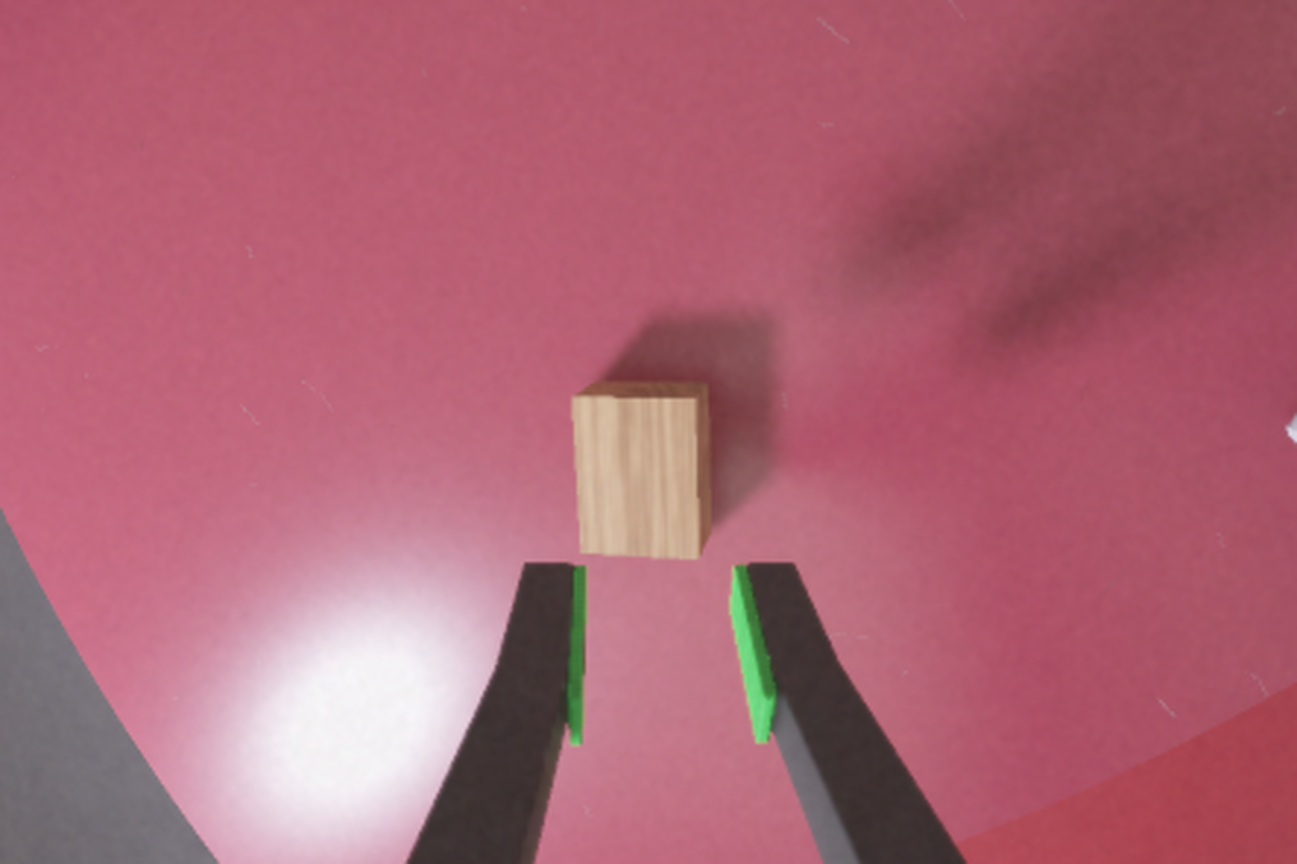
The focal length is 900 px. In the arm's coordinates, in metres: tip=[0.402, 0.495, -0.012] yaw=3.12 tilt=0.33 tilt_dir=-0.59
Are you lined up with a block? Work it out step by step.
Block: at (642, 470)
Where the gripper would land: (692, 527)
Offset right in the picture ≈ -0.011 m
Offset up in the picture ≈ 0.012 m
Picture right, in the arm's axes = (cos(yaw), sin(yaw)) = (cos(3.12), sin(3.12)) = (-1.000, 0.022)
Picture up, in the arm's axes = (-sin(yaw), cos(yaw)) = (-0.022, -1.000)
Move = offset right × picture right + offset up × picture up = -0.011 × (-1.000, 0.022) + 0.012 × (-0.022, -1.000) = (0.011, -0.012) m
New position = tip + move = (0.402, 0.495) + (0.011, -0.012) = (0.413, 0.483) m
Length of the move = √(0.011² + (-0.012)²) = 0.016 m
Lined up (within 0.02 m)? 0.016 < 0.02, so yes
